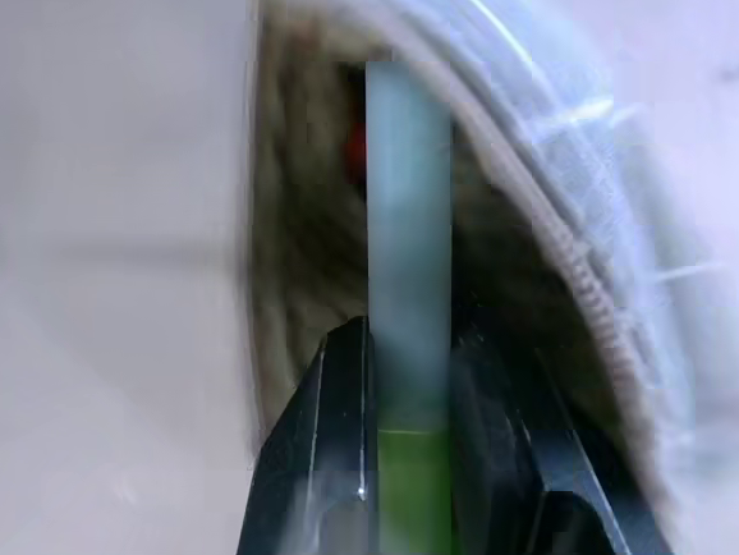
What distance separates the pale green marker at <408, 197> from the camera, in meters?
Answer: Estimated at 0.082 m.
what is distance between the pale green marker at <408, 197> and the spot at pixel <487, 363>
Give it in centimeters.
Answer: Estimated: 2.9 cm.
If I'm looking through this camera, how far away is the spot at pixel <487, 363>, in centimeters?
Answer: It's 7.5 cm away.
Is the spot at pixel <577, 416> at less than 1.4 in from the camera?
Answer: no
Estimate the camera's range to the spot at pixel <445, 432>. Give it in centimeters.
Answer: 8.3 cm, roughly.
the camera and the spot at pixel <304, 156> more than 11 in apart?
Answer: no
